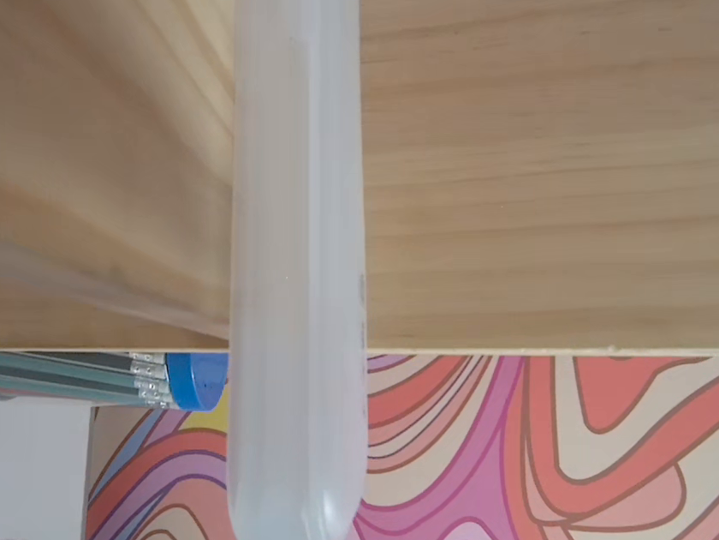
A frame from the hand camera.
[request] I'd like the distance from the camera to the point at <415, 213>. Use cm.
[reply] Roughly 18.9cm.
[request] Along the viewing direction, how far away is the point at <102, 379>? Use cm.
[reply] Roughly 29.5cm.
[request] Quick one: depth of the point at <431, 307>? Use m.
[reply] Roughly 0.184m.
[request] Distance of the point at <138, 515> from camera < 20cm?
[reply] No.
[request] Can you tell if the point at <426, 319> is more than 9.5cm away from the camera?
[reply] Yes.
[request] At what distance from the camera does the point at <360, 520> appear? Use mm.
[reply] Roughly 569mm.
